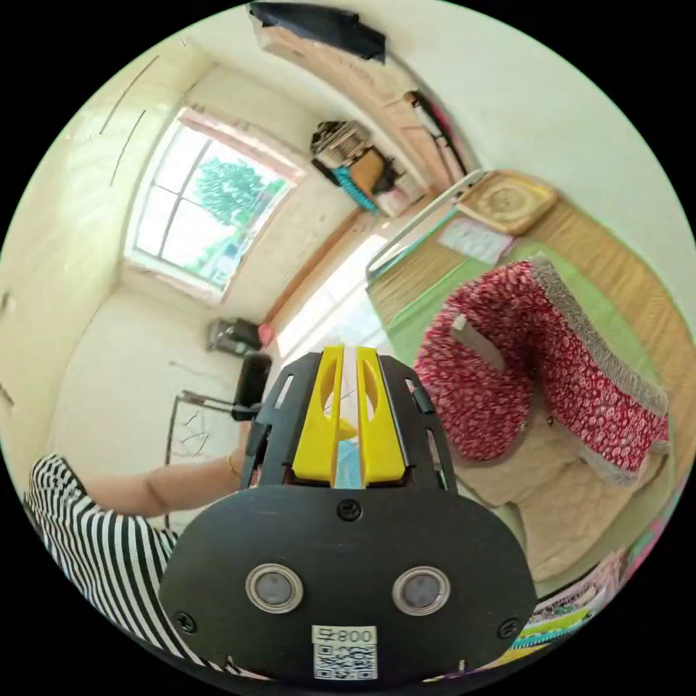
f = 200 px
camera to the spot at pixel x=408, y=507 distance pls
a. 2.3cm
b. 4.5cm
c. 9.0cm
b
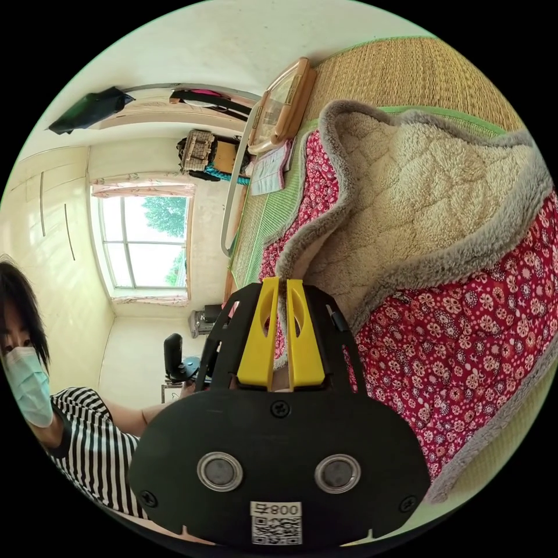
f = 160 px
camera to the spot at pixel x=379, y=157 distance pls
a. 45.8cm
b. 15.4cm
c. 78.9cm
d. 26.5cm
b
